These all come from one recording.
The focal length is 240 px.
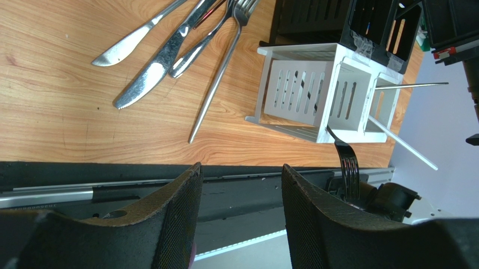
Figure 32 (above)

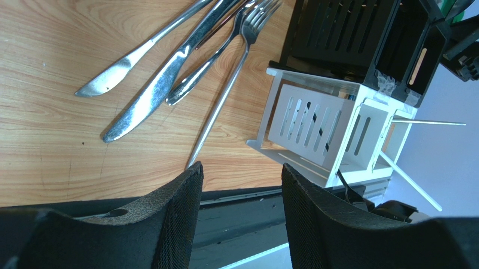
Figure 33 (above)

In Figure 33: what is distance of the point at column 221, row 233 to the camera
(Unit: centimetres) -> Roughly 37.0 cm
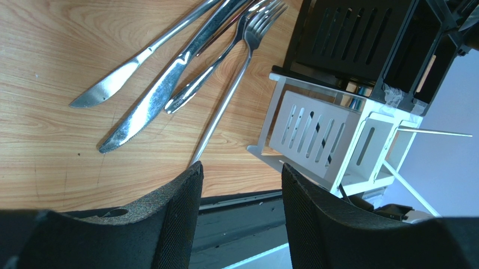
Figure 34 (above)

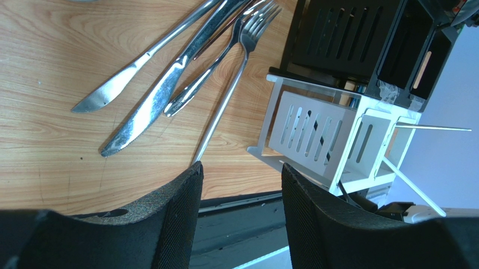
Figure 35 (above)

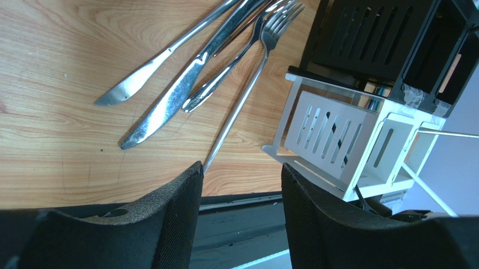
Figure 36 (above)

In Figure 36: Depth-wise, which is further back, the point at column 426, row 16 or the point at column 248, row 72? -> The point at column 248, row 72
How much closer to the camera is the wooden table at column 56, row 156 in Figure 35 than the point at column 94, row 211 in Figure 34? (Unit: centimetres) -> 3.5 cm
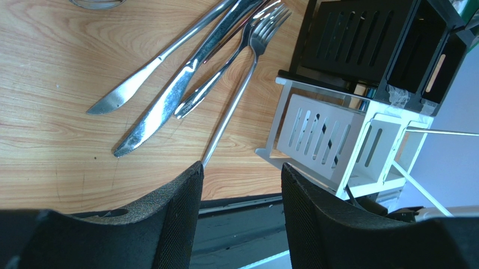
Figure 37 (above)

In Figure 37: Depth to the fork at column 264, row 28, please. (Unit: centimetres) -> Roughly 27.0 cm
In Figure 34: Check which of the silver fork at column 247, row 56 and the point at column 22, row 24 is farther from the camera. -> The silver fork at column 247, row 56
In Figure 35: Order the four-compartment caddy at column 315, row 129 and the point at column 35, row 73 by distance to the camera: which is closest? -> The point at column 35, row 73
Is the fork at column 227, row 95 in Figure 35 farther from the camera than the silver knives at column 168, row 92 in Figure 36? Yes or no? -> Yes
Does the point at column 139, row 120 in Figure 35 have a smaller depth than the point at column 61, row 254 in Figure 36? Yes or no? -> No
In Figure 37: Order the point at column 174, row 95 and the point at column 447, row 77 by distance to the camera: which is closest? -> The point at column 174, row 95
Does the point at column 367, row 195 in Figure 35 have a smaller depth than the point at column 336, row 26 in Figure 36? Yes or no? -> No
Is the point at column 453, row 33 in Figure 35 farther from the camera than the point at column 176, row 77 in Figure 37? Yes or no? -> Yes
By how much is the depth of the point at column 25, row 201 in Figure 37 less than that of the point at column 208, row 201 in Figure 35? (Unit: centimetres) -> 12.4 cm
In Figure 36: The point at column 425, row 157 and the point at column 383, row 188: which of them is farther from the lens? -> The point at column 425, row 157
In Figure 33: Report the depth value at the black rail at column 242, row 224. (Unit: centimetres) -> Roughly 39.5 cm
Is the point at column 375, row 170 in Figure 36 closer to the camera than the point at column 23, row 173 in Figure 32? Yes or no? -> No
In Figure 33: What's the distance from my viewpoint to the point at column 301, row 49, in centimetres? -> Roughly 29.4 cm
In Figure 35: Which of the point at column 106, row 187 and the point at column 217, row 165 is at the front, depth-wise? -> The point at column 106, row 187
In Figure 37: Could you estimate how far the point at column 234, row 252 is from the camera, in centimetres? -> Roughly 39.1 cm
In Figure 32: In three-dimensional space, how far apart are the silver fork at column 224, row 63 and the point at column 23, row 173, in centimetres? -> Roughly 24.2 cm
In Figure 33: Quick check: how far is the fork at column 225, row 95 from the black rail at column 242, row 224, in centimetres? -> Roughly 22.2 cm
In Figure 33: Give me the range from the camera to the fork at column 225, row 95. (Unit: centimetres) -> Roughly 28.2 cm
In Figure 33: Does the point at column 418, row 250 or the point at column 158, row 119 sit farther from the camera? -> The point at column 158, row 119
